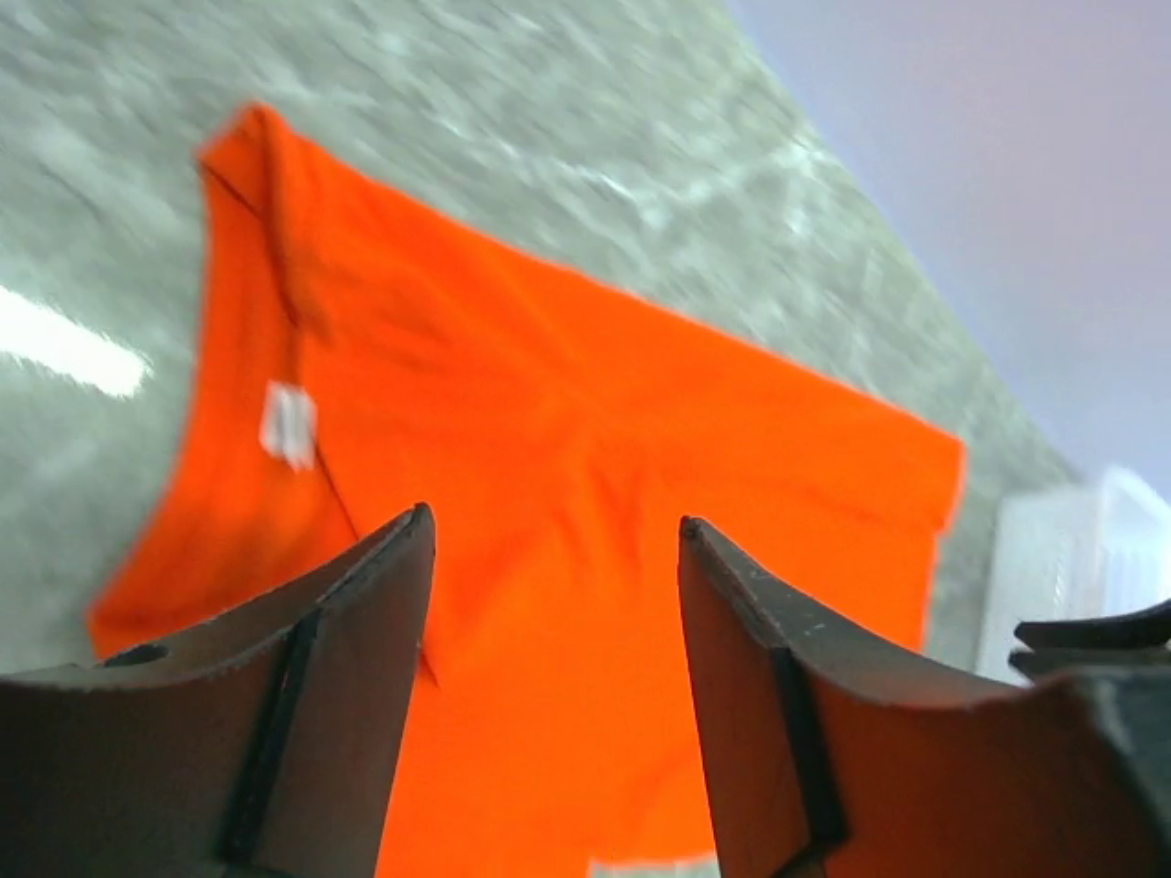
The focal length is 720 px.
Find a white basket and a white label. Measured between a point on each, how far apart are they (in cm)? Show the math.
White basket: pixel (1084, 549), depth: about 64.2 cm
White label: pixel (290, 412), depth: about 28.3 cm
Offset in the image plane: about 58.1 cm
Depth offset = 64.2 - 28.3 = 35.9 cm
Straight-line distance = sqrt(offset in the image plane^2 + depth offset^2) = sqrt(58.1^2 + 35.9^2) = 68.3 cm
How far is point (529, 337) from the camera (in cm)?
35.6
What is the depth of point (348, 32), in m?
0.30
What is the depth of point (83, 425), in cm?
25.0
